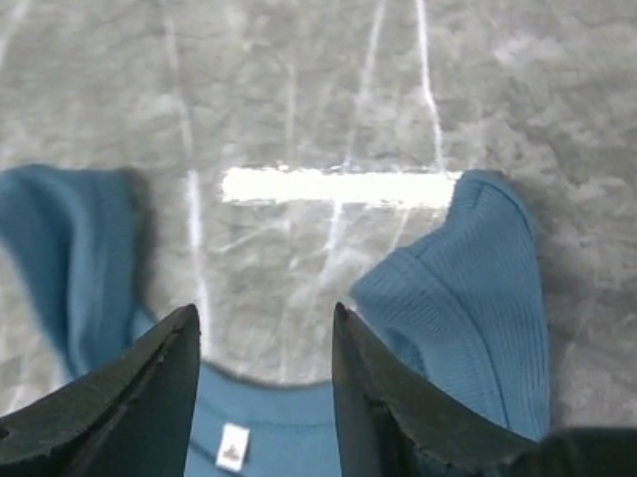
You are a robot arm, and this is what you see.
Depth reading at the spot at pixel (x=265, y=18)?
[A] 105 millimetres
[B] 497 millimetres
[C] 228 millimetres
C
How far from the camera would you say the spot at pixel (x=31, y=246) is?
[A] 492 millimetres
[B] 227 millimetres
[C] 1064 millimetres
B
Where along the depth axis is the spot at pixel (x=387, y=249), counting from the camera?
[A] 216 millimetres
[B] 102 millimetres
A
